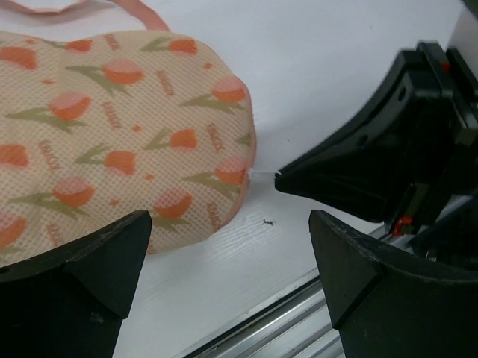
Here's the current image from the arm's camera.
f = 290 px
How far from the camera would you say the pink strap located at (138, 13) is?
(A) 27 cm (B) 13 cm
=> A
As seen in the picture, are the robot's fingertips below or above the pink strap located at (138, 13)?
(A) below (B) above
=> A
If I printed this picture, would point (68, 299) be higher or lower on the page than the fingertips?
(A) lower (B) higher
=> A
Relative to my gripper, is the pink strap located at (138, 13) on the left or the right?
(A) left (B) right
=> A
